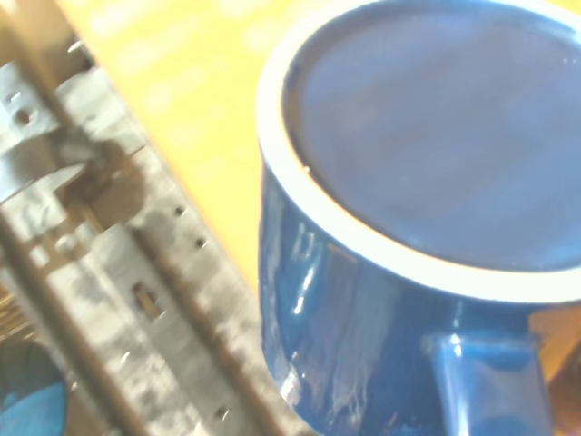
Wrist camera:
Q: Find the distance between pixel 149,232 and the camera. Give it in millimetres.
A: 288
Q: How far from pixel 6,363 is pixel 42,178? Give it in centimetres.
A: 26.0
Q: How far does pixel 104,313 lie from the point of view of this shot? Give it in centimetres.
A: 28.1
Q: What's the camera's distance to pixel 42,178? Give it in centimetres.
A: 25.3
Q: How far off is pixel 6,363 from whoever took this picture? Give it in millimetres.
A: 442
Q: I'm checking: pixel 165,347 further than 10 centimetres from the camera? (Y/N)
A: Y
